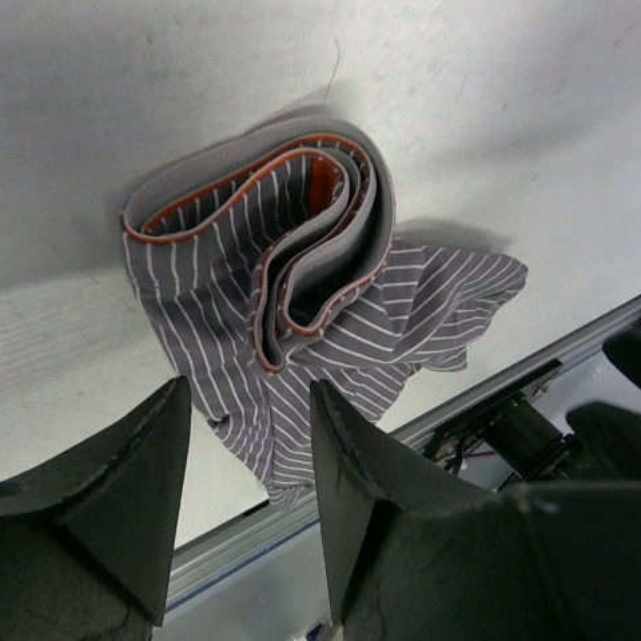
> What's the left-right separation from the fingertips to the striped cloth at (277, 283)?
right 0.7 cm
> What distance is the striped cloth from the camera at?
15.3 cm
